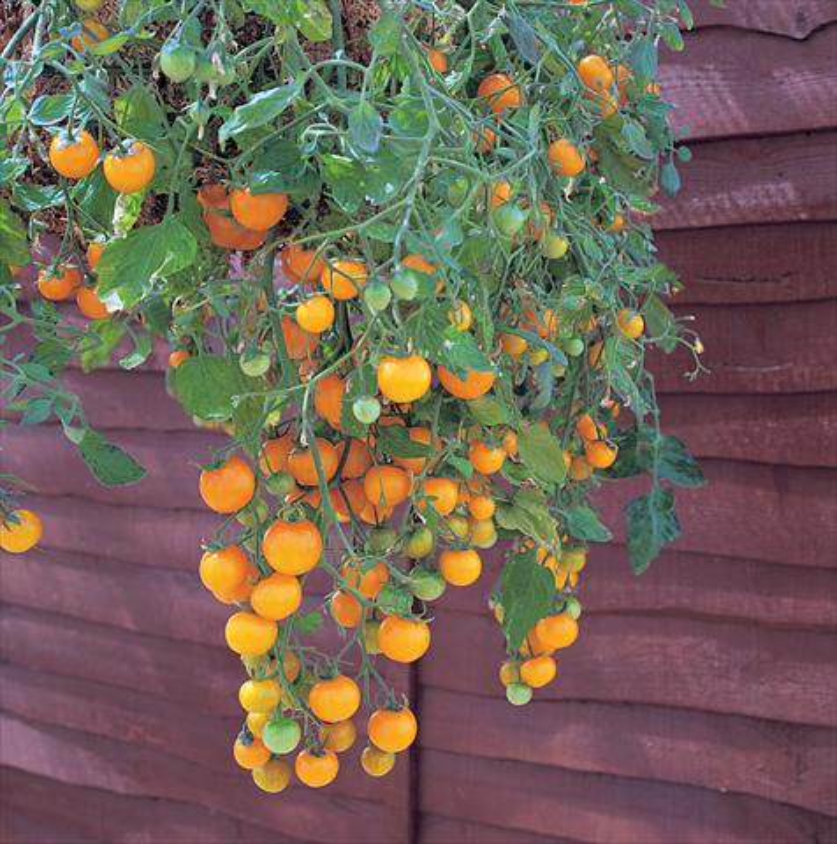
Q: I want to know how far the ripening tomato at [227, 486] is from the camera.
A: 30.7 inches.
Q: How far would I have to move to get from the ripening tomato at [227, 486] to the green leaf at [524, 596] in a straight line?
A: 6.5 inches.
Q: What distance is the spot at pixel [447, 480] from the camera at?
A: 31.8 inches.
